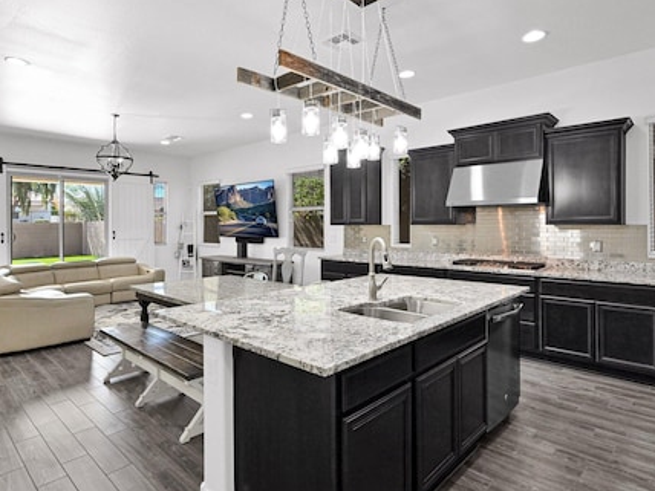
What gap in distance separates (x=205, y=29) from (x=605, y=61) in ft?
12.2

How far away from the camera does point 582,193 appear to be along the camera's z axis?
13.8 feet

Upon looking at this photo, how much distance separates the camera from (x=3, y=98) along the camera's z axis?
15.0 ft

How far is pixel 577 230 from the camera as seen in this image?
14.7 ft

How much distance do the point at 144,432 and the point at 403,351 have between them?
1847 mm

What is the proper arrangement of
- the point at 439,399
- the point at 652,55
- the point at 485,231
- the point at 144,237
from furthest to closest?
1. the point at 144,237
2. the point at 485,231
3. the point at 652,55
4. the point at 439,399

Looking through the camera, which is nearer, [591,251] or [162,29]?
[162,29]

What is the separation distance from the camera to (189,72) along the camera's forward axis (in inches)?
160

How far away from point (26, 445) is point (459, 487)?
247 centimetres

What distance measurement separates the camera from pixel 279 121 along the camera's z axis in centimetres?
244

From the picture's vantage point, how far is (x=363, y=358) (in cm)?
159

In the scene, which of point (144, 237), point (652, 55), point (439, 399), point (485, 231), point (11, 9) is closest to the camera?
point (439, 399)

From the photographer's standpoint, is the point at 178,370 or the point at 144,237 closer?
the point at 178,370

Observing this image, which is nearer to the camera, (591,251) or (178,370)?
(178,370)

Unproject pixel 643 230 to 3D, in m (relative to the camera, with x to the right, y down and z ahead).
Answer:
(2.81, -0.16, 4.18)

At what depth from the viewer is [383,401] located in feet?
5.84

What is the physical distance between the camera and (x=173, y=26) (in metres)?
3.08

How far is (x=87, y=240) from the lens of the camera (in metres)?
8.19

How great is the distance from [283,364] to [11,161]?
7.27 m

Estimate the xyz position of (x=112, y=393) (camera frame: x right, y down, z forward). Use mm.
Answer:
(-1704, 1164, 3256)

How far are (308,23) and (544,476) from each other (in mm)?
3197

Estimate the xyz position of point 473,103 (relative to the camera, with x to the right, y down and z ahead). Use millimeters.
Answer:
(1669, -1671, 5080)

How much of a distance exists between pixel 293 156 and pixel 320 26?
12.9 ft
